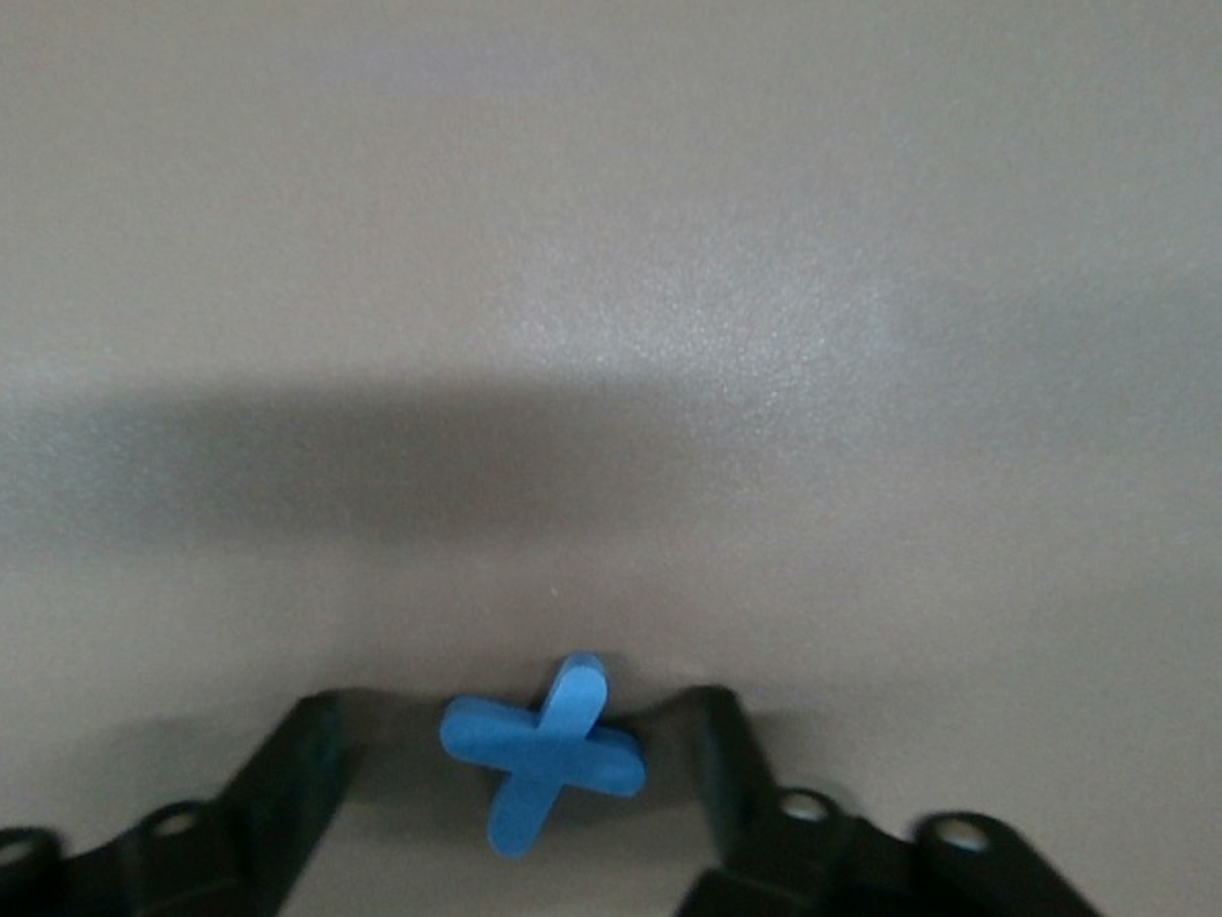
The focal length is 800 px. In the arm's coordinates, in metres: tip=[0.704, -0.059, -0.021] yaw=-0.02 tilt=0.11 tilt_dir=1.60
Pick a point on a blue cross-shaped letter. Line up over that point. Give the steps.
Blue cross-shaped letter: pixel (550, 747)
Going straight down, the gripper lands at: (518, 716)
Error right in the image ≈ 0.007 m
Error up in the image ≈ 0.004 m
Image right, in the arm's axes = (cos(yaw), sin(yaw)) = (cos(-0.02), sin(-0.02)) = (1.000, -0.020)
Image up, in the arm's axes = (-sin(yaw), cos(yaw)) = (0.020, 1.000)
Move = error right × image right + error up × image up = 0.007 × (1.000, -0.020) + 0.004 × (0.020, 1.000) = (0.007, 0.004) m
New position = tip + move = (0.704, -0.059) + (0.007, 0.004) = (0.711, -0.055) m
Length of the move = √(0.007² + 0.004²) = 0.008 m
Lined up to begin with (within 0.02 m)? 0.008 < 0.02, so yes
